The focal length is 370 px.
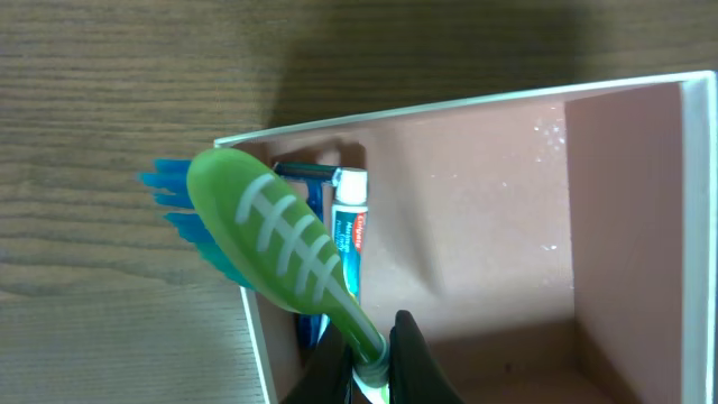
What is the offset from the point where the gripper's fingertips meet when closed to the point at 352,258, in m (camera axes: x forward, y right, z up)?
(0.112, -0.004, 0.002)

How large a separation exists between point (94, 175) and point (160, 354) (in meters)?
0.119

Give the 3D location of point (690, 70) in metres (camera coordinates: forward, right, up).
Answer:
(0.231, 0.211, 0.085)

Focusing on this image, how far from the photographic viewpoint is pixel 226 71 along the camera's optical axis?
21.0 centimetres

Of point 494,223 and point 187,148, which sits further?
point 494,223

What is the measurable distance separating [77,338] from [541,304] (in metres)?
0.302

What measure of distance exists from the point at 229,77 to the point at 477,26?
150 mm

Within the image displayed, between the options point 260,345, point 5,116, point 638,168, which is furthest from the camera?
point 5,116

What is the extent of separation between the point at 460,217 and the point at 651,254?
9.9 centimetres

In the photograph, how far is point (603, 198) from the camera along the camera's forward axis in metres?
0.207

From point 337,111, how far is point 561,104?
0.460 ft

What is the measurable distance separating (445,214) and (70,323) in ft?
0.806

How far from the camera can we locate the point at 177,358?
0.768ft

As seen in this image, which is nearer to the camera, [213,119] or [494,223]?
[213,119]

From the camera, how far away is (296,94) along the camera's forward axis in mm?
215

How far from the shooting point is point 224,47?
0.208m

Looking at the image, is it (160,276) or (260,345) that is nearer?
(260,345)

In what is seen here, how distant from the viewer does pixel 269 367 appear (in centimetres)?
15.7

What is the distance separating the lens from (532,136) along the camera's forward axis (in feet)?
0.749

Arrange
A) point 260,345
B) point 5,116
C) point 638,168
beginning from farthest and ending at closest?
1. point 5,116
2. point 638,168
3. point 260,345

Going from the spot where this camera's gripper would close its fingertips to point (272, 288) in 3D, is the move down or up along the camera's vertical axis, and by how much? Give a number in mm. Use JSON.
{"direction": "up", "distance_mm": 18}

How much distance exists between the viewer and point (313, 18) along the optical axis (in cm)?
20.9

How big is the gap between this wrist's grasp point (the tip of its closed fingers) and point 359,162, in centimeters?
14.0

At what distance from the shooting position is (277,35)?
0.686 ft

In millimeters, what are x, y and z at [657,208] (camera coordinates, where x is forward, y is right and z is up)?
(171, 140, -3)

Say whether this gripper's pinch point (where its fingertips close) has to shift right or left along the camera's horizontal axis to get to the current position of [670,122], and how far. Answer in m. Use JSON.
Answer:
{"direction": "right", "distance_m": 0.132}

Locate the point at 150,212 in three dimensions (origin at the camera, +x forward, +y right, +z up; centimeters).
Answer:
(21.9, -12.7, -0.6)
